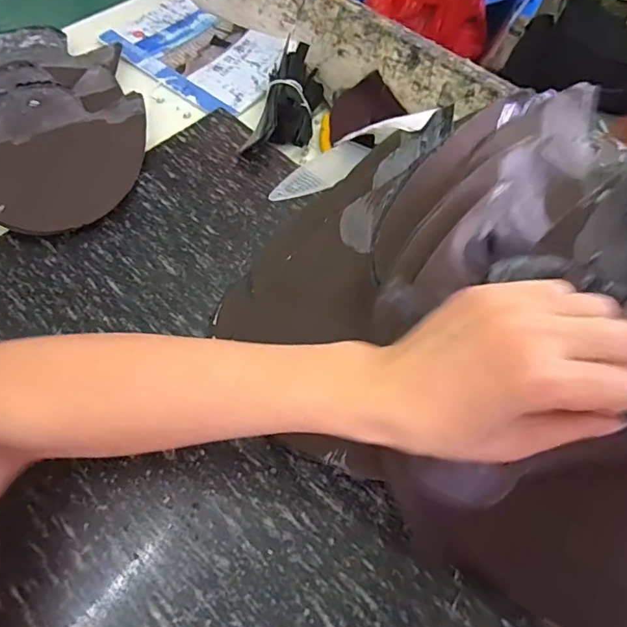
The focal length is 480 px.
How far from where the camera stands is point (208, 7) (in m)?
0.574

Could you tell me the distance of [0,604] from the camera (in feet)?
0.863

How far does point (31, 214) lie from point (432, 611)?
0.413m

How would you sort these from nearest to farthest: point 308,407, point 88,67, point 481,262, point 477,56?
point 308,407 < point 481,262 < point 88,67 < point 477,56

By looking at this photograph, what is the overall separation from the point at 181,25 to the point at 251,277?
0.386 metres

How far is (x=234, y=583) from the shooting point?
29.3 centimetres

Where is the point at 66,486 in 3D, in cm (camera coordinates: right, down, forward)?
(-15.8, 10.8, 29.6)

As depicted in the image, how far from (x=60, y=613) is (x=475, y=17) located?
5.794ft

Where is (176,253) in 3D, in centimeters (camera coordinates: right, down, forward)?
(-11.8, -5.2, 39.3)

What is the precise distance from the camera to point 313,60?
53.1 centimetres

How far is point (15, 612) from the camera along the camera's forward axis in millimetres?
262

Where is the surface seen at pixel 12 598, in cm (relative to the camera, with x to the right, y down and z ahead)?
(-17.3, 16.1, 26.5)

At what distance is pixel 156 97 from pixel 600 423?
488 mm

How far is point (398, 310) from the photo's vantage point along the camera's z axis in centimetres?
27.2

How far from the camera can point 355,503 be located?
328mm

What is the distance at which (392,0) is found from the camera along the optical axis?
1469 millimetres

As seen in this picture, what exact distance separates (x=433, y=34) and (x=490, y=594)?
1619 millimetres

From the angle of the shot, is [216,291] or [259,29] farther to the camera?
[259,29]

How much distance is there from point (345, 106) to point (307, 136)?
0.058 meters

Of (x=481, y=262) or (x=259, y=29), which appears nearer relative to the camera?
(x=481, y=262)

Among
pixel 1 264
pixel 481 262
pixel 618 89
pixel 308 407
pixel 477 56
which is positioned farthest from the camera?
pixel 477 56

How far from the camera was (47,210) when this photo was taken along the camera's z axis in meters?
0.394

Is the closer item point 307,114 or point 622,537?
point 622,537
